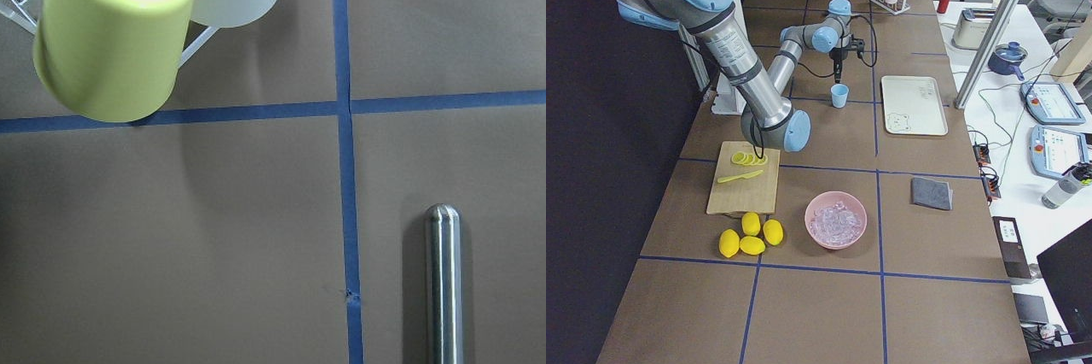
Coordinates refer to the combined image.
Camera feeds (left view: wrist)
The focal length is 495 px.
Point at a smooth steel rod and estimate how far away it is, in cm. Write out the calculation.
Location: (442, 332)
Endpoints: (429, 331), (462, 330)
Apparent span = √((462 − 429)² + (331 − 330)²) = 33 px
Actual span ≈ 2.1 cm
Depth = focal length × actual span / apparent span = 495 × 2.1 / 33 = 31.5 cm
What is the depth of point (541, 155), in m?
0.342
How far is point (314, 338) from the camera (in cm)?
35.0
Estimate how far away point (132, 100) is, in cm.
24.4
